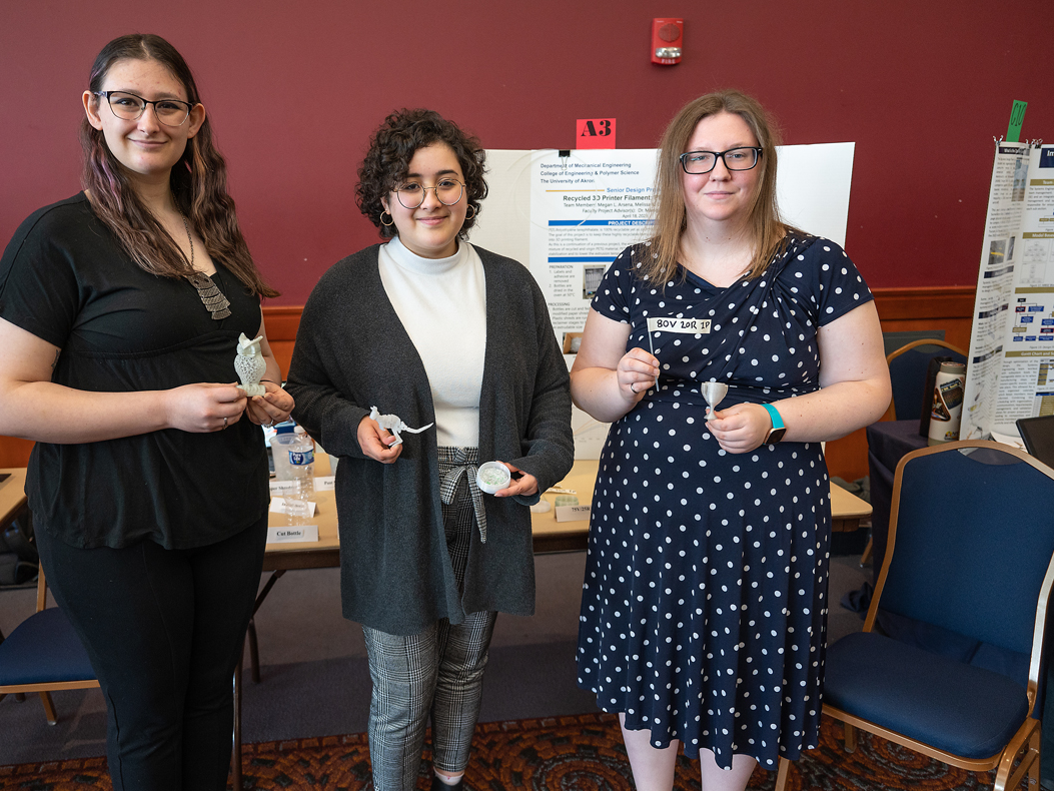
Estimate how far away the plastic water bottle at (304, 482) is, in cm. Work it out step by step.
Edges: (300, 430), (300, 524)
Real span: about 29.1 cm
Span in pixels = 524 - 430 = 94 px
Focal length: about 720 px
Distance = focal length * real span / span in pixels = 720 * 29.1 / 94 = 222.9 cm
